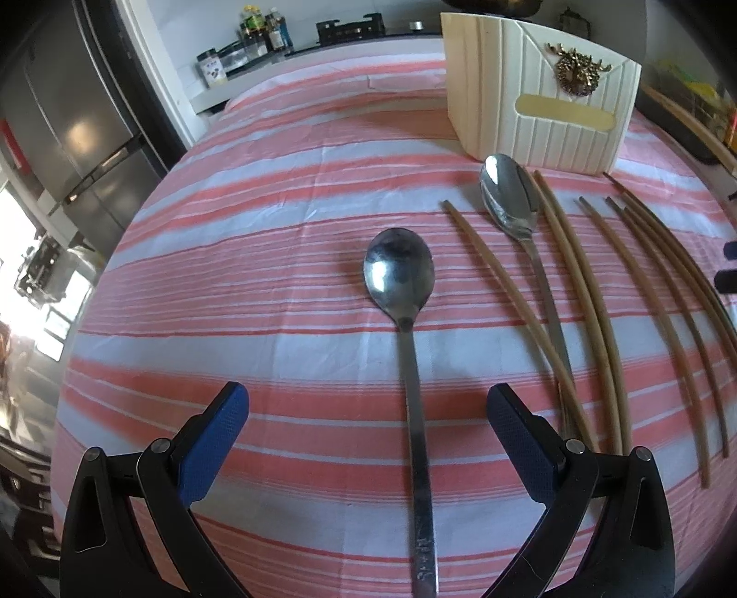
- the cream ribbed holder at (539, 106) to the long steel spoon at (410, 350) dist: 19.3 cm
- the surface at (426, 195) to the surface at (527, 451) dist: 16.5 cm
- the surface at (435, 179) to the surface at (521, 140) dist: 7.8 cm
- the surface at (500, 418) to the surface at (497, 110) dist: 19.5 cm
- depth gap the long steel spoon at (410, 350) vs the surface at (500, 418): 3.7 cm
